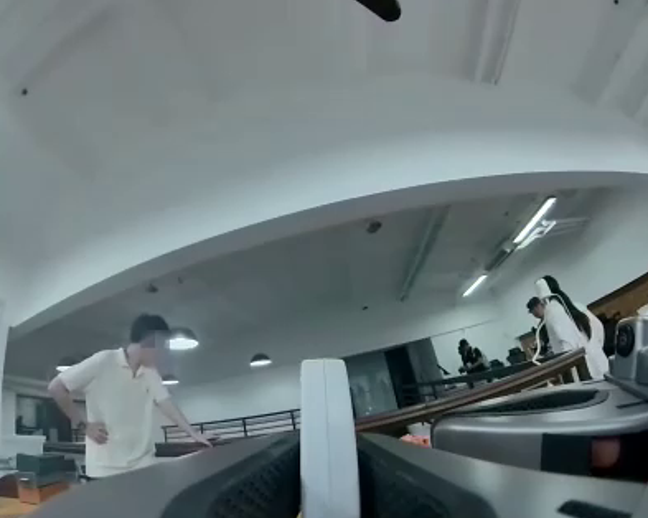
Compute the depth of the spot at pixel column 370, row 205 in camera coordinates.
1.725 meters.
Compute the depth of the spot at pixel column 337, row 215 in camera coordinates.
1.754 meters.
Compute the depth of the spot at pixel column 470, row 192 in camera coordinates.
1.724 meters.
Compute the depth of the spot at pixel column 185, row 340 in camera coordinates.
3.490 meters.
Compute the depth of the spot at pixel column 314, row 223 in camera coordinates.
1.787 meters.
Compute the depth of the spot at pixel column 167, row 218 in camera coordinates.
1.922 meters.
